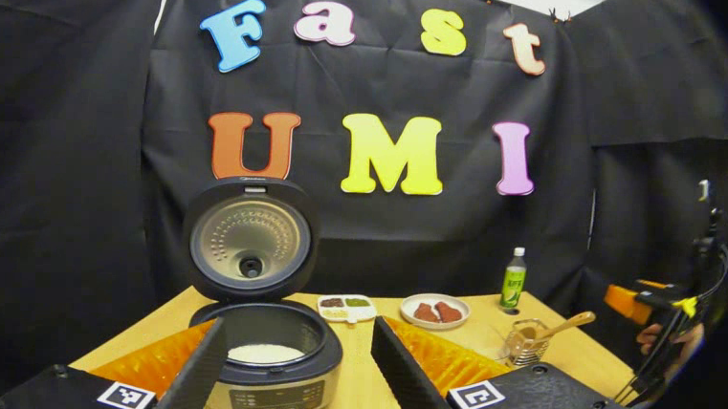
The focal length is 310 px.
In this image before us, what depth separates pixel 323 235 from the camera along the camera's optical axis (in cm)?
100.2

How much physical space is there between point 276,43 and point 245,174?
57.0cm

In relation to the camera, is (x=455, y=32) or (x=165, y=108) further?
(x=455, y=32)

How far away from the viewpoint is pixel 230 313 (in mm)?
439

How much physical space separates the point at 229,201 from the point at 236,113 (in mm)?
686

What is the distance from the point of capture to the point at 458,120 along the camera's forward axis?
1032 millimetres

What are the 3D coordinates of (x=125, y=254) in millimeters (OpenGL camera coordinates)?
(-796, -211, -792)

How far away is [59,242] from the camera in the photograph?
544 mm

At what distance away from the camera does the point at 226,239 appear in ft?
1.44

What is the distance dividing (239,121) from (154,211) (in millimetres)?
486

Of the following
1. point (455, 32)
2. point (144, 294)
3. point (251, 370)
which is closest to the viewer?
point (251, 370)

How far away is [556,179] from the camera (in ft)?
3.46

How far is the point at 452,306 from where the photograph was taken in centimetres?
83.5

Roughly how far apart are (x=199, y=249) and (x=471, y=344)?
2.085 feet

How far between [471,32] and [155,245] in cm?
155.5

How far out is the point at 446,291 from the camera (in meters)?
1.06

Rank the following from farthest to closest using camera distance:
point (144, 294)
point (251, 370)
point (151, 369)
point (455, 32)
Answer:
1. point (455, 32)
2. point (144, 294)
3. point (251, 370)
4. point (151, 369)

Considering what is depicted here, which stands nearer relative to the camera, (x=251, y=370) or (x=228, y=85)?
(x=251, y=370)

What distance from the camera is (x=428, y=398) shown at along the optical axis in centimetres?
8.1

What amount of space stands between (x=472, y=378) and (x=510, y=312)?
86.4cm

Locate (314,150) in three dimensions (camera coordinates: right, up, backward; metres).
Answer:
(-0.164, 0.206, -0.996)

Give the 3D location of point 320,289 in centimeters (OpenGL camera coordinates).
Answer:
(-14.1, -33.4, -101.1)
